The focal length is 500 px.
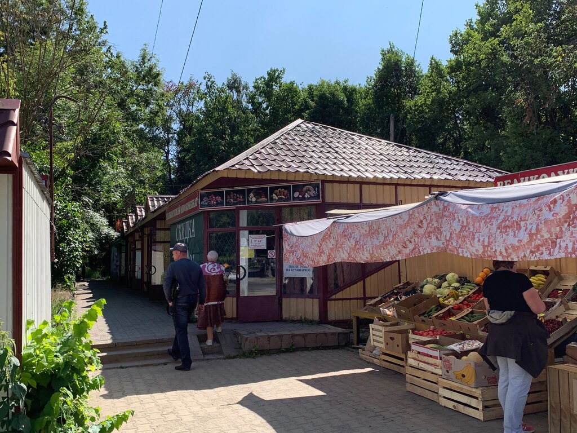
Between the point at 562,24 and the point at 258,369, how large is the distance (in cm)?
2124

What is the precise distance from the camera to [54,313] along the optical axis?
10.5 meters

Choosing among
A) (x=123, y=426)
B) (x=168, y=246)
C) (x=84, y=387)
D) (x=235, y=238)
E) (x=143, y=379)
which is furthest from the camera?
(x=168, y=246)

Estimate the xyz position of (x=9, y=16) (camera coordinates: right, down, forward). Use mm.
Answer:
(-7968, -5728, 14234)

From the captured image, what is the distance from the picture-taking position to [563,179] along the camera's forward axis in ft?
14.0

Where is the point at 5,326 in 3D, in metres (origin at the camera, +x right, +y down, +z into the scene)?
(-2.02, 0.79, 3.57)

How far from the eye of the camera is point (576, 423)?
14.8 feet

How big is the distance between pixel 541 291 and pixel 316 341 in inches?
165

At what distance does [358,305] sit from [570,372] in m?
6.34

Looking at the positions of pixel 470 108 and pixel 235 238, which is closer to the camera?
pixel 235 238

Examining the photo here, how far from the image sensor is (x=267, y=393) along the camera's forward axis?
662 centimetres

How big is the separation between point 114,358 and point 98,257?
35.4 m

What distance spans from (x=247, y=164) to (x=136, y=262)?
16194 mm

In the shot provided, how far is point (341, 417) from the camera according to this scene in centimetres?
556

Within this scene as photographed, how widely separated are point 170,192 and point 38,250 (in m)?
34.6

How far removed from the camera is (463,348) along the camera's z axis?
19.4ft

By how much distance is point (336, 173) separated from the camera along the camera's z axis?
10.4 metres

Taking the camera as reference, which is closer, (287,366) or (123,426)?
(123,426)

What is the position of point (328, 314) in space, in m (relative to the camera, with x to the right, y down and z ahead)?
(0.86, 2.09, 10.58)

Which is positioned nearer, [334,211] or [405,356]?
[405,356]

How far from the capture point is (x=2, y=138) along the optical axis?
3.42 metres

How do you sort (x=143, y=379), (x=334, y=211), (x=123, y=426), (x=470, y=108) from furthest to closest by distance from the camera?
(x=470, y=108) > (x=334, y=211) > (x=143, y=379) > (x=123, y=426)

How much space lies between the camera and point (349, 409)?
5.86 meters
